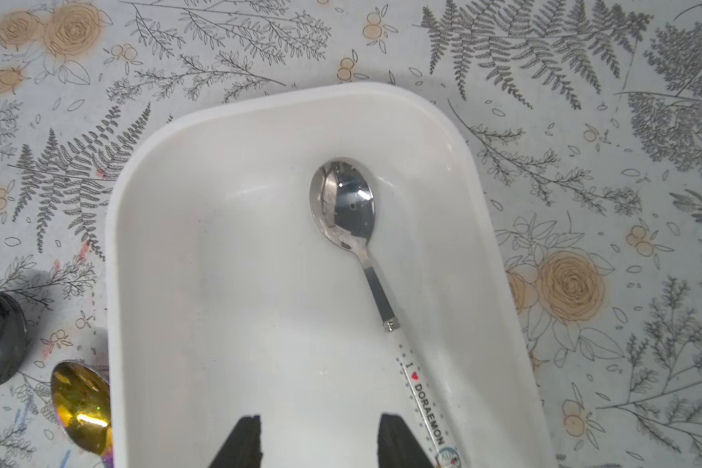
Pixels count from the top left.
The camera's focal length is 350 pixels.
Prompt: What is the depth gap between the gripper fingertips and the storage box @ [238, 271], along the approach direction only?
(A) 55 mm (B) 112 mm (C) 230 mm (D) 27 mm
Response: (B) 112 mm

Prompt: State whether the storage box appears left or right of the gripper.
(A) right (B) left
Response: (B) left

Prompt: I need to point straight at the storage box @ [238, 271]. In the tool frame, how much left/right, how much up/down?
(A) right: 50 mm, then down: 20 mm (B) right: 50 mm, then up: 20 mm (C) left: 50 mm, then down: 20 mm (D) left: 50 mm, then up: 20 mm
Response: (C) left: 50 mm, then down: 20 mm

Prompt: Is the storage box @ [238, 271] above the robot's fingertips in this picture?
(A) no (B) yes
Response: (B) yes

